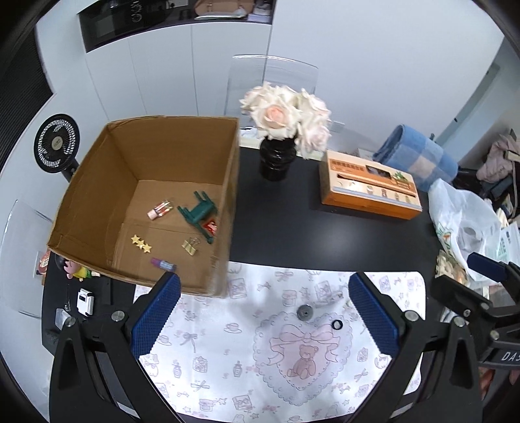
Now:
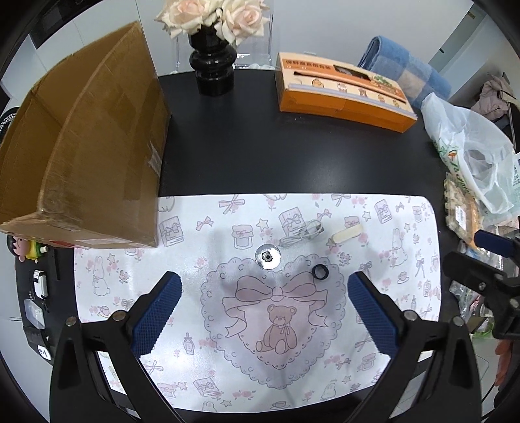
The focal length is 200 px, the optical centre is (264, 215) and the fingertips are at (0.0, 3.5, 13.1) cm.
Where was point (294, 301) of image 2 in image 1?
[317, 343]
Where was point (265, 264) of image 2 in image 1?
[302, 317]
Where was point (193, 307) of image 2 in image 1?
[247, 343]
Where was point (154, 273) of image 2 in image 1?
[218, 316]
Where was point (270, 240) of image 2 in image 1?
[307, 302]
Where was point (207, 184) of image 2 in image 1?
[266, 257]
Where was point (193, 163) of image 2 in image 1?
[256, 239]
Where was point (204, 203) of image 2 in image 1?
[264, 272]
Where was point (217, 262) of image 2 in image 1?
[270, 313]
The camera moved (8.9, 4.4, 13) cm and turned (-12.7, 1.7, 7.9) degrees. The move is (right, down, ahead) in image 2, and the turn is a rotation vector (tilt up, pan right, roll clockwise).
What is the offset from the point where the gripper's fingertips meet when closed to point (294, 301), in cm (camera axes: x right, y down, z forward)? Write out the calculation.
Match in image 1: (317, 343)
Lens distortion: too large to triangulate
Depth ≈ 27.6 cm
Right of the camera ≈ 4.5 cm
Down from the camera ≈ 12.7 cm
From the fingertips = (right, down, depth) − fingertips = (4.5, 12.7, 27.6) − (0.0, 3.5, 13.1) = (4.5, 9.2, 14.5) cm
Between the fingers? no
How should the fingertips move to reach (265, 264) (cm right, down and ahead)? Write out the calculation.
Match in image 1: (302, 317)
Lens distortion: too large to triangulate
Depth ≈ 28.3 cm
Right of the camera ≈ 0.2 cm
Down from the camera ≈ 7.1 cm
From the fingertips = (right, down, depth) − fingertips = (0.2, 7.1, 28.3) − (0.0, 3.5, 13.1) = (0.2, 3.6, 15.2) cm
Between the fingers? no
